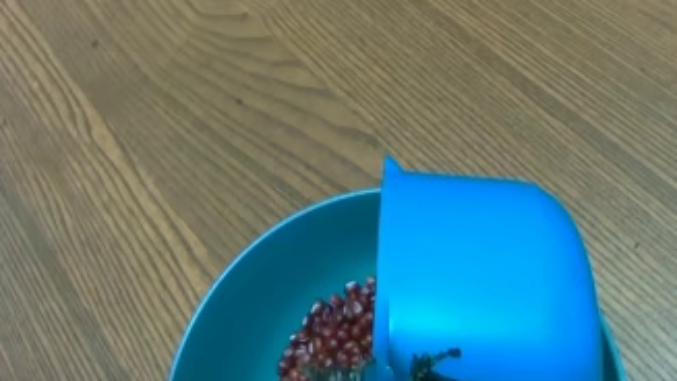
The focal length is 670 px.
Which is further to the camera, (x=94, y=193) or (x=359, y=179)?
(x=94, y=193)

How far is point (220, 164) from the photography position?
16.76 inches

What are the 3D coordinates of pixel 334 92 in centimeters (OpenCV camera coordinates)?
(-0.2, -6.3, 42.6)

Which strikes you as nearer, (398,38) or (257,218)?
(257,218)

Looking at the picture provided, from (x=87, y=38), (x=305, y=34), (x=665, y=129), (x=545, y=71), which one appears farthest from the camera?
(x=87, y=38)

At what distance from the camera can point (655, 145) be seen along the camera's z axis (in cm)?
35.5

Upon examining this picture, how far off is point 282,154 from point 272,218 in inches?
1.65

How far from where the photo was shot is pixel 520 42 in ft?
1.33

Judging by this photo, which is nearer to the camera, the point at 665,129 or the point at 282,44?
the point at 665,129

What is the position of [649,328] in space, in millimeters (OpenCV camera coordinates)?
(152, 67, 318)

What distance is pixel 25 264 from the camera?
43.4 cm

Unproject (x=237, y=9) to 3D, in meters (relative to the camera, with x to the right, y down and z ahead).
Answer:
(-0.071, -0.129, 0.479)

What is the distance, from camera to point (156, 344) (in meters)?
0.39

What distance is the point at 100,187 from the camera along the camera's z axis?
443mm

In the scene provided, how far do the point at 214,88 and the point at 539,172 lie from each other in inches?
8.67

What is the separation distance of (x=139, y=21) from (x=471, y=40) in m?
0.24

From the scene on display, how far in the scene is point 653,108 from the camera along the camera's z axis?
1.193ft

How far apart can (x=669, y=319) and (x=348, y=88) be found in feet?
0.75

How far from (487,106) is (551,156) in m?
0.05

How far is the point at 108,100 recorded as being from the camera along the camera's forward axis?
47.3cm

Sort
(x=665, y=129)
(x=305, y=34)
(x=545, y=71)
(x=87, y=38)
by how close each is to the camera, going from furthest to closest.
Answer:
(x=87, y=38) → (x=305, y=34) → (x=545, y=71) → (x=665, y=129)

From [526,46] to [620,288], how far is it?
0.522ft

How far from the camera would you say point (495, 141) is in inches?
15.05
